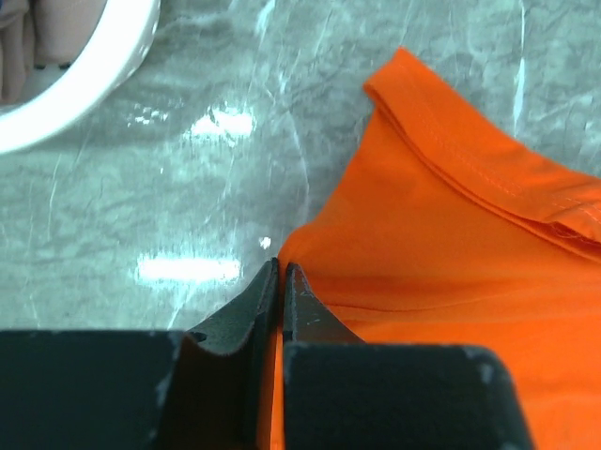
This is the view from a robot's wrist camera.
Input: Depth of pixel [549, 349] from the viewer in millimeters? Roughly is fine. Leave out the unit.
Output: 230
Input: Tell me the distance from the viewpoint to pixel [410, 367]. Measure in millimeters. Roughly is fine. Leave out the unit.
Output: 32
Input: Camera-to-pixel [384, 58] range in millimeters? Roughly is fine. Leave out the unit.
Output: 193
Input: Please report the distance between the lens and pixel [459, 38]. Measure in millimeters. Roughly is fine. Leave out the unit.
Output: 192
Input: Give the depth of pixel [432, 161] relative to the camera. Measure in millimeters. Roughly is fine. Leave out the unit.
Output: 196
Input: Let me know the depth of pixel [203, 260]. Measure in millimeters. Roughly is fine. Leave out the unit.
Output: 216
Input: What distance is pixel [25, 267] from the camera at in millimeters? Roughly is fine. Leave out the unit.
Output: 211
